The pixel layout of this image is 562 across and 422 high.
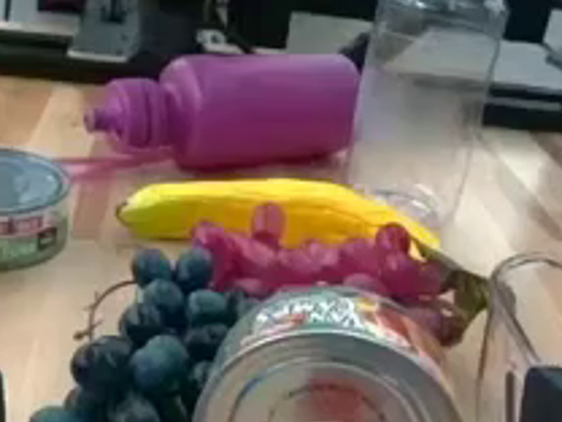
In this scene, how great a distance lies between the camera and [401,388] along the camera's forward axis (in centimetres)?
26.5

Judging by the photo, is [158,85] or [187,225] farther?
[158,85]

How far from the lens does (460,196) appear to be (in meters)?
0.571

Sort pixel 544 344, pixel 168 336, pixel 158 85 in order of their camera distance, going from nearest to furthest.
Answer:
pixel 168 336, pixel 544 344, pixel 158 85

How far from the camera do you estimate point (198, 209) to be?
0.473 m

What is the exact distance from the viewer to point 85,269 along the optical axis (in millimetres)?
437

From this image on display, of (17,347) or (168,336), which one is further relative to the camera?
(17,347)

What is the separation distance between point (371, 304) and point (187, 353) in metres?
0.077

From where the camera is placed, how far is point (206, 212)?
47.3 centimetres

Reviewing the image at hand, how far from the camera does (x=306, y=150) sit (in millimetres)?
593

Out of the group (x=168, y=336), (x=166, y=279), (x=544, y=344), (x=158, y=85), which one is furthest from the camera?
(x=158, y=85)

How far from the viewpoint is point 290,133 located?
0.574m

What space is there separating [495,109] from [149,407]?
1.832 ft

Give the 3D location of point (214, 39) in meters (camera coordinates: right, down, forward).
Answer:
(-0.059, -0.146, 0.752)

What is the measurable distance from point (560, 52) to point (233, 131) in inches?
19.68

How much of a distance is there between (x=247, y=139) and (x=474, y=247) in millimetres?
154

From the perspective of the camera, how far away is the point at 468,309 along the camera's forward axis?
0.396 meters

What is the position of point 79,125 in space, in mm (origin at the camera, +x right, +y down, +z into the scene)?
(-147, -62, 627)

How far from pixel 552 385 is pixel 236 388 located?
0.571 ft

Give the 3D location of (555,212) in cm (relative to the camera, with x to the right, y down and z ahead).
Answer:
(18.5, 0.2, 62.3)

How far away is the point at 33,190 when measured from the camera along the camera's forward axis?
432 millimetres

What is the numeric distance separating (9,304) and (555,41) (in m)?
0.746

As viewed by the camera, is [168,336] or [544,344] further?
[544,344]
